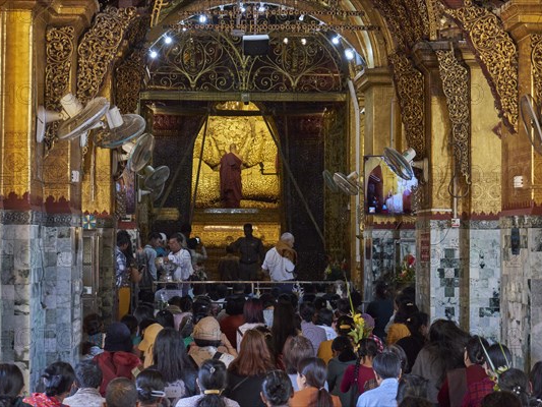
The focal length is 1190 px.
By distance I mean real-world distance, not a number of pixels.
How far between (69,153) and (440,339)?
530 centimetres

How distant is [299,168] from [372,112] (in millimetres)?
7500

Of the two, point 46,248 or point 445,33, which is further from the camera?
point 445,33

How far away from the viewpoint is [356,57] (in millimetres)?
24396

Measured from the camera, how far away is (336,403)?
24.9ft

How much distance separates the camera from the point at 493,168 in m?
16.0

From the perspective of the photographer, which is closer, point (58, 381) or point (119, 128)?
point (58, 381)

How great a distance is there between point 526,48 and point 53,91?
192 inches

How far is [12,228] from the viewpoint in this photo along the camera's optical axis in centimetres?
1112

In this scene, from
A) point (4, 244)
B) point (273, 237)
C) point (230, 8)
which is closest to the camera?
point (4, 244)

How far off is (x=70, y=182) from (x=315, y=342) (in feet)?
11.7

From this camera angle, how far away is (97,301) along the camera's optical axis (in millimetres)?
16250

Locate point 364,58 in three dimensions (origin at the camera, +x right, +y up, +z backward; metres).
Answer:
(1.78, 2.76, -22.69)

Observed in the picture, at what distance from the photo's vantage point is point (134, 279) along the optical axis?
18.7m

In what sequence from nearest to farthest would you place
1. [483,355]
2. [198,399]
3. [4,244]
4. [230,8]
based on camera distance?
1. [198,399]
2. [483,355]
3. [4,244]
4. [230,8]

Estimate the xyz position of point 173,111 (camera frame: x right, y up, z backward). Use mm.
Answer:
(-2382, 2246, -29141)

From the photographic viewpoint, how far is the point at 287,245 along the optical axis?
65.9 ft

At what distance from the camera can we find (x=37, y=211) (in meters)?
11.5

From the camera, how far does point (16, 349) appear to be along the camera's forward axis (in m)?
11.1

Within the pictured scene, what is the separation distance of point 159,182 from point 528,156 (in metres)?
11.0

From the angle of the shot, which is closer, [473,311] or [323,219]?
[473,311]

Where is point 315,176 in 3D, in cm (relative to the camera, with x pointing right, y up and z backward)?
(108, 65, -2887)

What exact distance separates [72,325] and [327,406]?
5.86m
